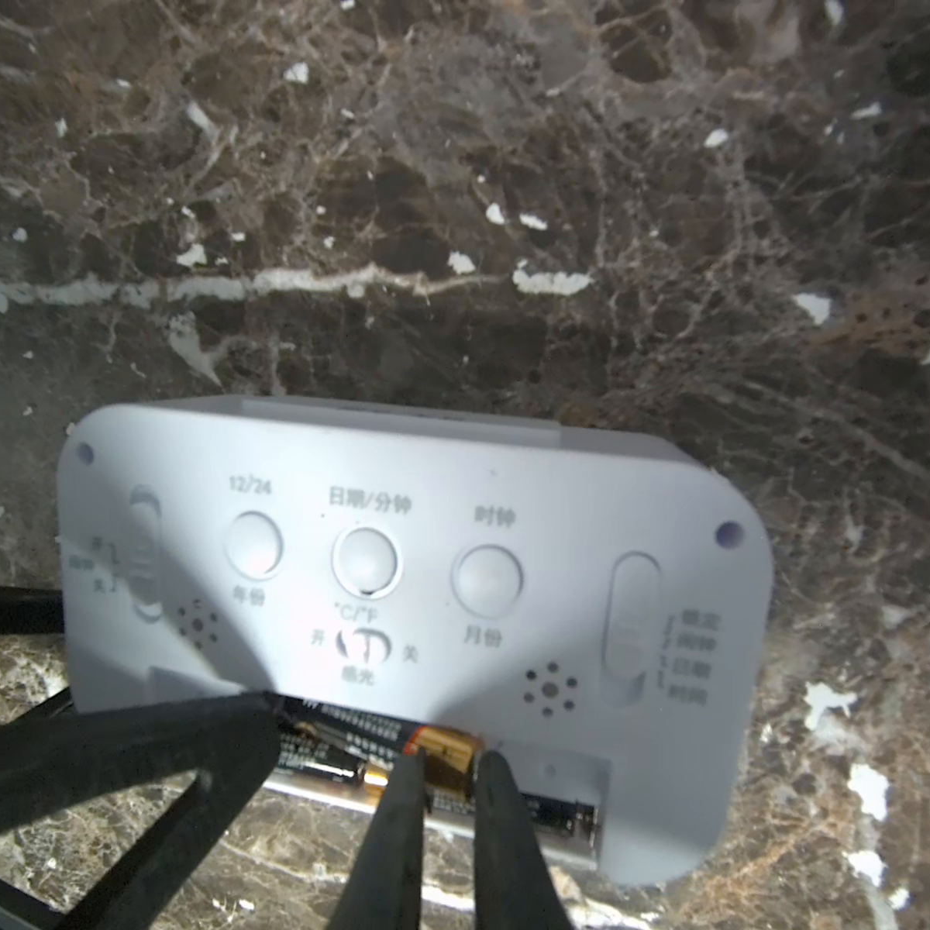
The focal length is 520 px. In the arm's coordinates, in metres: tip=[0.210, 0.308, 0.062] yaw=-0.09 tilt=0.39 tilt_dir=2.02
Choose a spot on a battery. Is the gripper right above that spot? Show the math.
Battery: pixel (438, 744)
Spot straight below the gripper: (448, 776)
Gap right in the image ≈ -0.001 m
Gap up in the image ≈ 0.005 m
Image right, in the arm's axes = (cos(yaw), sin(yaw)) = (cos(-0.09), sin(-0.09)) = (0.996, -0.090)
Image up, in the arm's axes = (-sin(yaw), cos(yaw)) = (0.090, 0.996)
Move = gap right * image right + gap up * image up = -0.001 * (0.996, -0.090) + 0.005 * (0.090, 0.996) = (-0.001, 0.005) m
Goal = tip + move = (0.210, 0.308) + (-0.001, 0.005) = (0.209, 0.313) m
Length of the move = sqrt((-0.001)^2 + 0.005^2) = 0.005 m
Lined up (within 0.02 m)? 0.005 < 0.02, so yes
